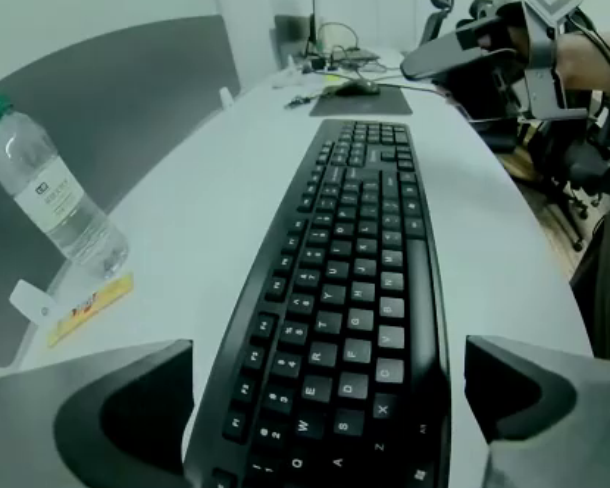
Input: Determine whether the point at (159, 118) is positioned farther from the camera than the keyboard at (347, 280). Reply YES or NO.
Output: YES
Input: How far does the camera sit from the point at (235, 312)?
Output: 147 mm
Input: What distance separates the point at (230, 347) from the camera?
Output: 132 mm
